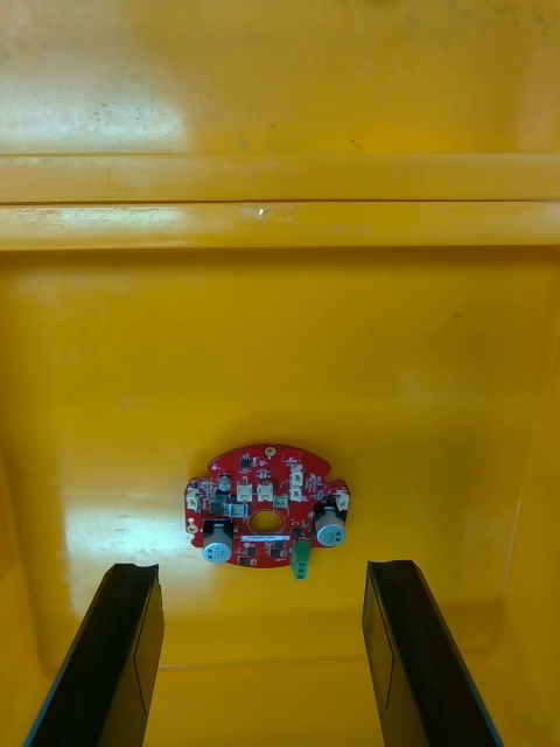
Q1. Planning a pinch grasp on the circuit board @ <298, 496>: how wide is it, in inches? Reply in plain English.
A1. From the image, the width of the circuit board @ <298, 496> is estimated at 3.5 in.

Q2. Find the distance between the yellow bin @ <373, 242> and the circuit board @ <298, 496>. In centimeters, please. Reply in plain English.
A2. Going straight from the yellow bin @ <373, 242> to the circuit board @ <298, 496> covers 14.7 cm.

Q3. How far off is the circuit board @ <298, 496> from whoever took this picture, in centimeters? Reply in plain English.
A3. The circuit board @ <298, 496> sits 25.1 cm from the camera.

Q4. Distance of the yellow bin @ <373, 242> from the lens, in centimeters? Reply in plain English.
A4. Relative to the camera, the yellow bin @ <373, 242> sits at a depth of 16.4 cm.

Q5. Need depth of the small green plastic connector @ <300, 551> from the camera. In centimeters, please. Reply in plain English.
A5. The depth of the small green plastic connector @ <300, 551> is 26.7 cm.

